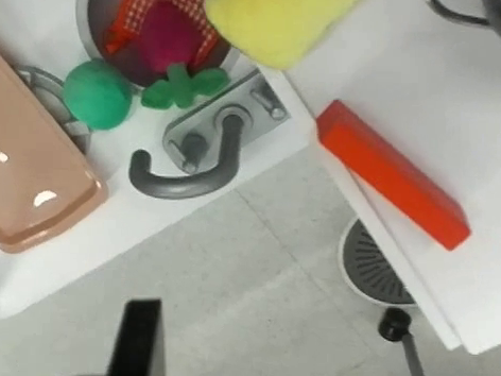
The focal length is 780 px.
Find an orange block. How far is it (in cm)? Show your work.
Position in the image: (350, 139)
Endpoints: (320, 114), (465, 239)
Apparent size = √((465 - 320)² + (239 - 114)²) = 191 px
Actual size ≈ 9.3 cm
Depth = focal length × actual size / apparent size = 780 × 9.3 / 191 = 38.0 cm
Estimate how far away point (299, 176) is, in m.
1.292
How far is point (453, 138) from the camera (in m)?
0.384
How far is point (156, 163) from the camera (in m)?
0.806
